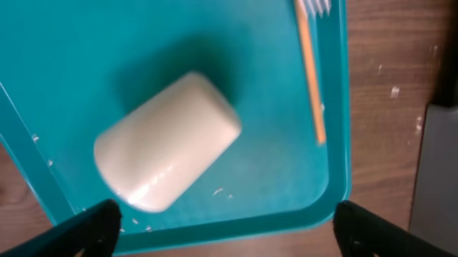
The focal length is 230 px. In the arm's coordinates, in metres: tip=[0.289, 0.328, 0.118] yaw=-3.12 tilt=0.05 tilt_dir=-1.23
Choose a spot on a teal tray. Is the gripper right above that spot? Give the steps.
Teal tray: at (94, 53)
Where the gripper would land: (228, 145)
Offset right in the image ~ -0.111 m
Offset up in the image ~ 0.054 m
Image right, in the arm's axes = (cos(yaw), sin(yaw)) = (cos(-3.12), sin(-3.12)) = (-1.000, -0.022)
Image up, in the arm's axes = (-sin(yaw), cos(yaw)) = (0.022, -1.000)
Move = offset right * image right + offset up * image up = -0.111 * (-1.000, -0.022) + 0.054 * (0.022, -1.000) = (0.112, -0.052) m
New position = tip + move = (0.289, 0.328) + (0.112, -0.052) = (0.401, 0.276) m
Distance to move = sqrt(0.112**2 + (-0.052)**2) = 0.123 m
Lined up (within 0.02 m)? 0.123 >= 0.02, so no
